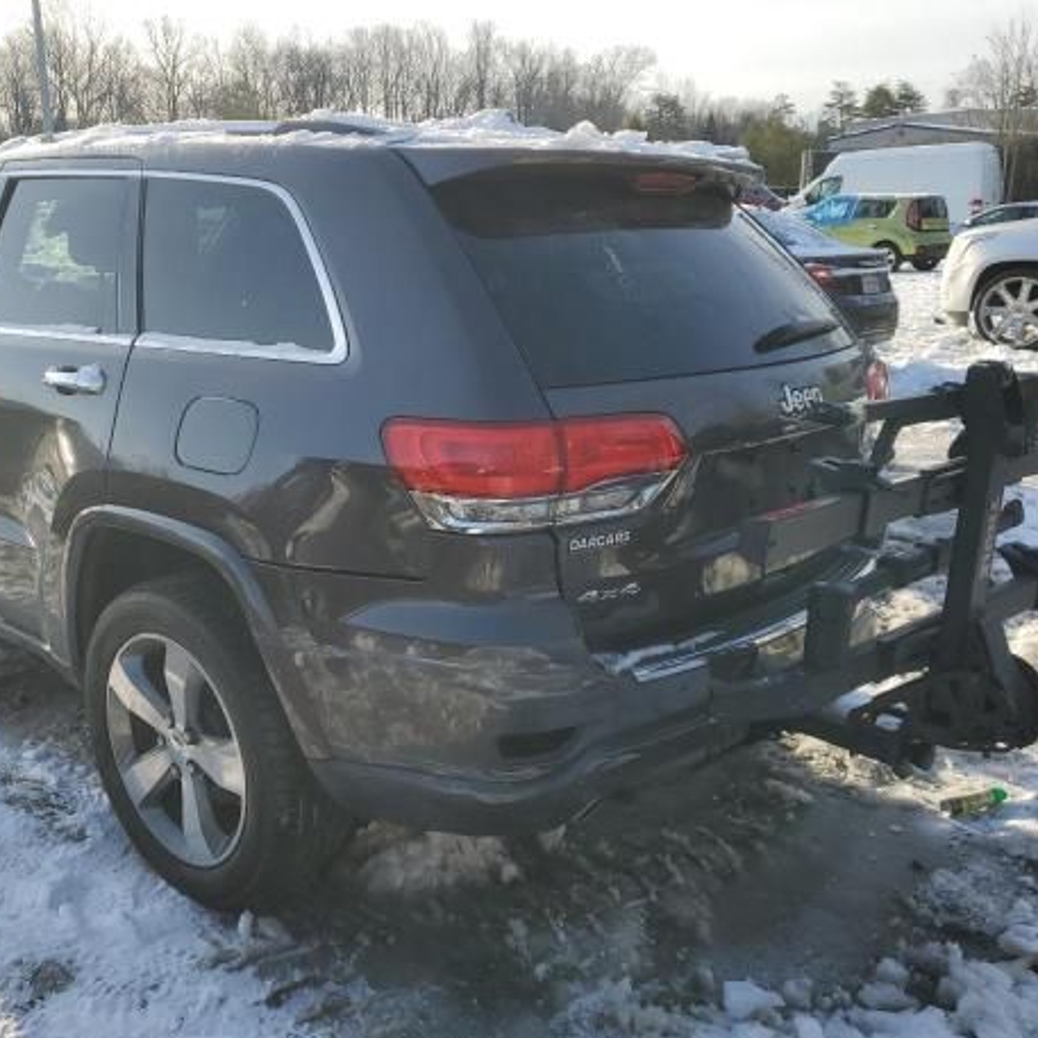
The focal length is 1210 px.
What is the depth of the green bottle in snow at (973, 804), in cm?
346.7
